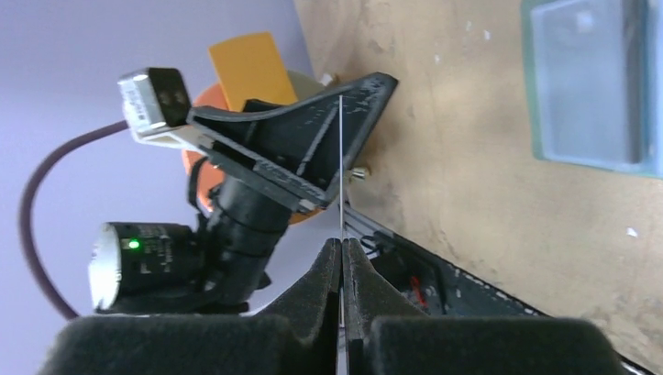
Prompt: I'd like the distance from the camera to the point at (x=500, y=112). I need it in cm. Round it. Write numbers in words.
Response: thirty centimetres

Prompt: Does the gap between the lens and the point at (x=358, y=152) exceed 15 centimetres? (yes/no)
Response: yes

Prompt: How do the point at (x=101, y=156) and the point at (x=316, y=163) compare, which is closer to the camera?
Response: the point at (x=316, y=163)

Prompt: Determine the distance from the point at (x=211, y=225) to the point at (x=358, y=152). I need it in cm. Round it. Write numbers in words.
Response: thirteen centimetres

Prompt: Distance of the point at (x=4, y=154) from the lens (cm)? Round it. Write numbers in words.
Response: sixty-seven centimetres

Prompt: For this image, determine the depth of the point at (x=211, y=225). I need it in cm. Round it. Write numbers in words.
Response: thirty centimetres

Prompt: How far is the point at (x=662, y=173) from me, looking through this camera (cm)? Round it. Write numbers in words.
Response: nineteen centimetres

